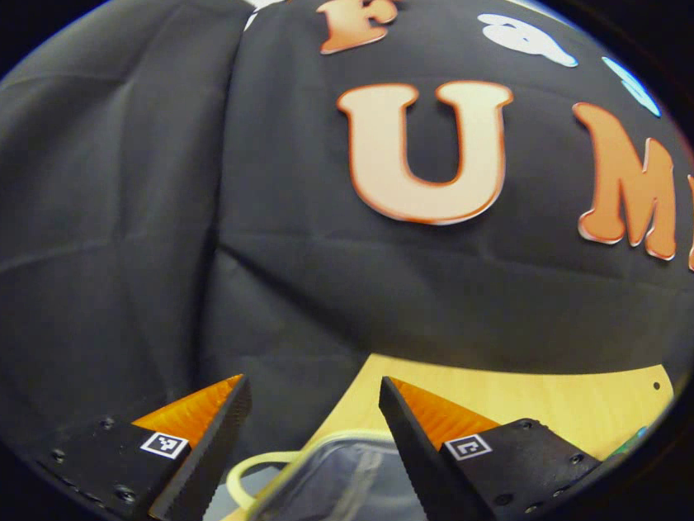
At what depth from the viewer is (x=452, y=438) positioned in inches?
2.95

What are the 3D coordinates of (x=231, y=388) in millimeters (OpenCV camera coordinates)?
(-60, 78, 116)

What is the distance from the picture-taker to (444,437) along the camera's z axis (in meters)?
0.077

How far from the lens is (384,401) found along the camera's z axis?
13.6 centimetres

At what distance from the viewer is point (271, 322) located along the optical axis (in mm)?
568

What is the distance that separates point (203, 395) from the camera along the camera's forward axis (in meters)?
0.103

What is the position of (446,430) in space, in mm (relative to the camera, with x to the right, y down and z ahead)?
(44, 78, 81)

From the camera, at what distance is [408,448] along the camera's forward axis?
0.280 ft

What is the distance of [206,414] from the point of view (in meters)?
0.086

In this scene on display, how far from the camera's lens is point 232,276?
56.8 centimetres

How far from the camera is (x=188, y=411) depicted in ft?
0.276
